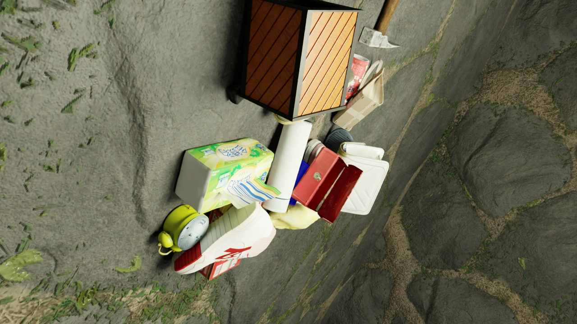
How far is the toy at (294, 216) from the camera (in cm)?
121.5
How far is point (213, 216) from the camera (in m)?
0.957
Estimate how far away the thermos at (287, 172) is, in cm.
99.1
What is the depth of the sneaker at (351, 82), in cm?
95.4
